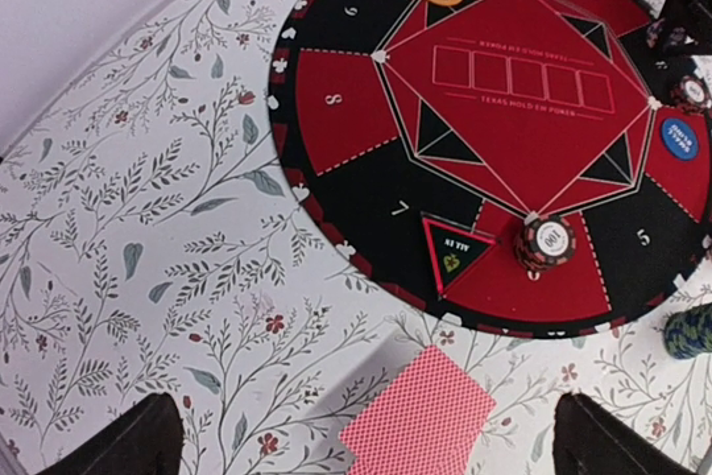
the blue disc offset from fingertips along pointing direction ... 31 centimeters
